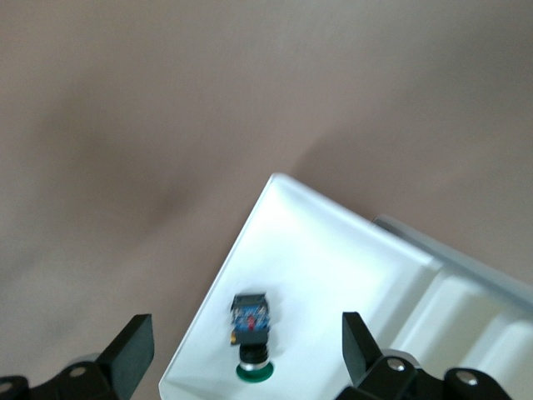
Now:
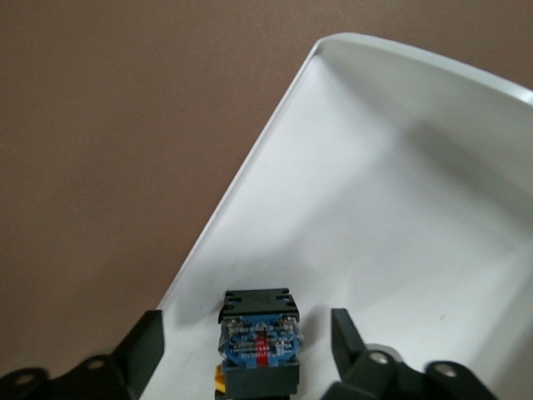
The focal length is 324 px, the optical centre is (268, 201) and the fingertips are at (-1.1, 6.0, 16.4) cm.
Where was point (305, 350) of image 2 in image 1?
[275, 326]
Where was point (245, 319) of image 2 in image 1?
[243, 308]
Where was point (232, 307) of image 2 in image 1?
[237, 303]
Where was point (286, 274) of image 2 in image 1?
[263, 286]
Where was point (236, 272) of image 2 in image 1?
[239, 286]
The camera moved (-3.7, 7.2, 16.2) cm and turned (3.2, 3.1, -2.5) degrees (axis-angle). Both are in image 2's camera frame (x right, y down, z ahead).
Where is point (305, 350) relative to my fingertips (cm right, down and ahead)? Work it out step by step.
Same point in image 1: (275, 326)
Lens distortion: small
With the camera's turn undone = (275, 326) rotated by (-3.2, -3.1, 2.5) degrees = (251, 347)
Shift in x = 251 - 305 = -54 px
Pixels from centre = 251 - 268 = -17 px
Depth = (focal length * move right - pixels from centre * move ahead) / shift = (324 * (-3.7) - (-17) * 16.2) / (-54) = (-1198.8 - (-275.4)) / (-54) = -923.4 / (-54) = 17.1 cm
Right of the camera = (x - centre x) * depth / focal length = (305 - 268) * 17.1 / 324 = 2.0 cm
Down from the camera = (y - centre y) * depth / focal length = (350 - 201) * 17.1 / 324 = 7.9 cm
From the fingertips = (right, down, depth) - fingertips = (2.0, 7.9, 17.1) - (-1.1, 6.0, 16.4) = (3.1, 1.9, 0.7) cm
If I closed now, would that point be between the fingertips? no
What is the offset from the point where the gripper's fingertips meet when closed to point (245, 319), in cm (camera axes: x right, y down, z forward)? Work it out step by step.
Same point in image 1: (243, 308)
Lens distortion: small
With the camera's turn undone = (243, 308) rotated by (-3.2, -3.1, 2.5) degrees = (219, 328)
Shift in x = 219 - 245 = -26 px
Pixels from centre = 219 - 268 = -49 px
Depth = (focal length * move right - pixels from centre * move ahead) / shift = (324 * (-3.7) - (-49) * 16.2) / (-26) = (-1198.8 - (-793.8)) / (-26) = -405 / (-26) = 15.6 cm
Right of the camera = (x - centre x) * depth / focal length = (245 - 268) * 15.6 / 324 = -1.1 cm
Down from the camera = (y - centre y) * depth / focal length = (319 - 201) * 15.6 / 324 = 5.7 cm
From the fingertips = (right, down, depth) - fingertips = (-1.1, 5.7, 15.6) - (-1.1, 6.0, 16.4) = (0.0, -0.3, -0.8) cm
If I closed now, would that point be between the fingertips? yes
